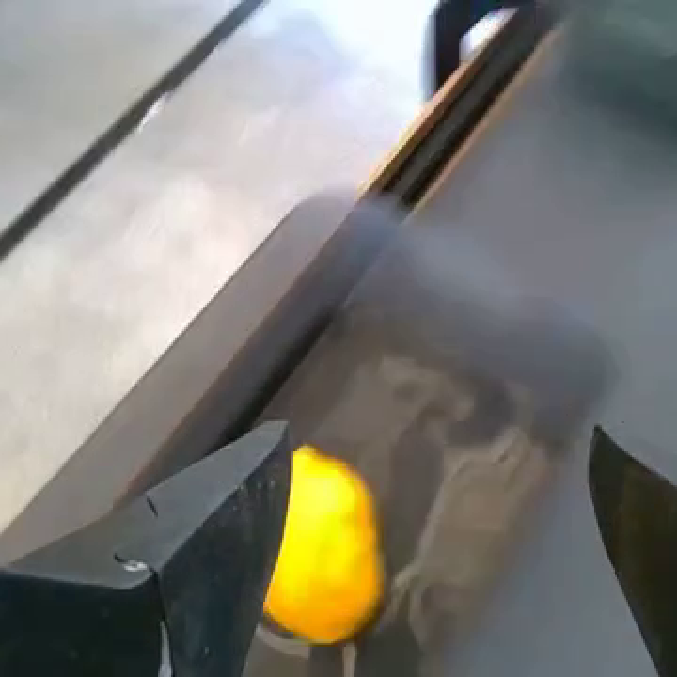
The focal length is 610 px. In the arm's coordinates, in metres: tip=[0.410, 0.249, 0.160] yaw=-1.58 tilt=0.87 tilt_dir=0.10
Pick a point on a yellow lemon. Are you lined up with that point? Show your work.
Yellow lemon: pixel (328, 580)
Spot straight below the gripper: (467, 587)
Offset right in the picture: about -0.049 m
Offset up in the picture: about -0.002 m
Picture right, in the arm's axes = (cos(yaw), sin(yaw)) = (cos(-1.58), sin(-1.58)) = (-0.009, -1.000)
Picture up, in the arm's axes = (-sin(yaw), cos(yaw)) = (1.000, -0.009)
Move = offset right * picture right + offset up * picture up = -0.049 * (-0.009, -1.000) + (-0.002) * (1.000, -0.009) = (-0.002, 0.049) m
Target = tip + move = (0.410, 0.249) + (-0.002, 0.049) = (0.408, 0.298) m
Length of the move = sqrt((-0.002)^2 + 0.049^2) = 0.049 m
Lined up (within 0.02 m)? 0.049 >= 0.02, so no
